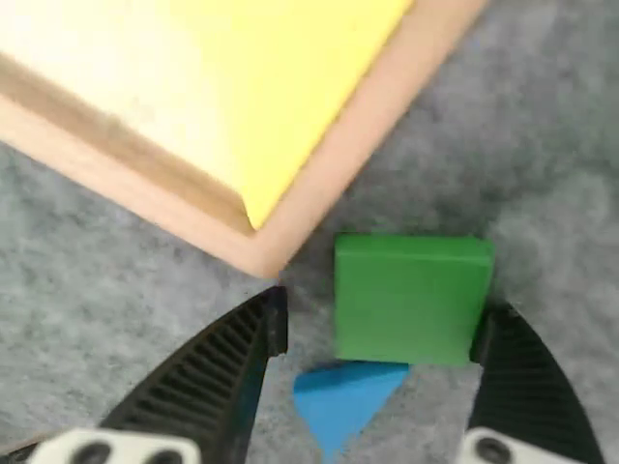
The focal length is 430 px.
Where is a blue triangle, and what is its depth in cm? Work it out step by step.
Location: (338, 398)
Edge pixels: (318, 370), (370, 418)
Apparent size = √((370 − 318)² + (418 − 370)²) = 71 px
Real size ≈ 2.1 cm
Distance = focal length × real size ÷ apparent size = 430 × 2.1 ÷ 71 = 12.7 cm
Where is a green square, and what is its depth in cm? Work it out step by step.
Location: (411, 292)
Edge pixels: (336, 297), (484, 301)
Apparent size = √((484 − 336)² + (301 − 297)²) = 148 px
Real size ≈ 3.5 cm
Distance = focal length × real size ÷ apparent size = 430 × 3.5 ÷ 148 = 10.2 cm
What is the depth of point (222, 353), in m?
0.098
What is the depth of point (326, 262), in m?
0.112
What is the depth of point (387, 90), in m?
0.081
